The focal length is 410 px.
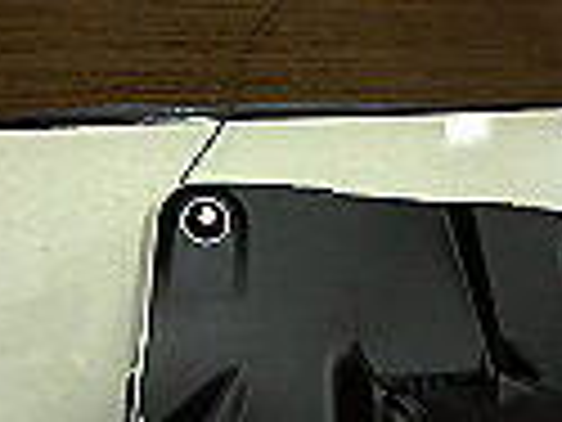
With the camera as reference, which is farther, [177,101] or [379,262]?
[177,101]

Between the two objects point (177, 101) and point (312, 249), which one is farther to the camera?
point (177, 101)

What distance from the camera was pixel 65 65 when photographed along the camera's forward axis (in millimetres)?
759

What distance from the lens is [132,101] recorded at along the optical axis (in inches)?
30.37

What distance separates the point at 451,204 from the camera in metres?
0.556

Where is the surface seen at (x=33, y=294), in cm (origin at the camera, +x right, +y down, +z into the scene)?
(-38.6, 13.1, 66.4)

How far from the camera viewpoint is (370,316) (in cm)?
47.4

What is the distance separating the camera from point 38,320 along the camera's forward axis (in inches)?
25.84

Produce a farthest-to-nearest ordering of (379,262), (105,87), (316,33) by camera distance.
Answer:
(316,33) → (105,87) → (379,262)

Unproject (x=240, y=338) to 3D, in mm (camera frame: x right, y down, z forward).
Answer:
(-41, 133, 426)

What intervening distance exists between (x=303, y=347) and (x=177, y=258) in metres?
0.165

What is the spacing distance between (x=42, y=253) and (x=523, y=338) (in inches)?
28.40

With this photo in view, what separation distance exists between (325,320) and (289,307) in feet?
0.141

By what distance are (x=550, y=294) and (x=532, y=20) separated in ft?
3.172

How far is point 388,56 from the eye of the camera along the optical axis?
95.9 cm

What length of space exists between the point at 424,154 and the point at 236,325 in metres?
0.652

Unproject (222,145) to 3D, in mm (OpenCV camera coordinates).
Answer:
(-110, -124, 785)

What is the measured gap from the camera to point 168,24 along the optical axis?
2.714ft

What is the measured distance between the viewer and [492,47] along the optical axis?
3.497 ft

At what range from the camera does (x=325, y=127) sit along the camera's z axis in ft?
2.803

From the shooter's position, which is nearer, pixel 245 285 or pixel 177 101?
pixel 245 285

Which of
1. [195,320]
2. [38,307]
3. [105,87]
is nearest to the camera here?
[195,320]

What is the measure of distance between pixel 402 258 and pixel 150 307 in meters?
0.311
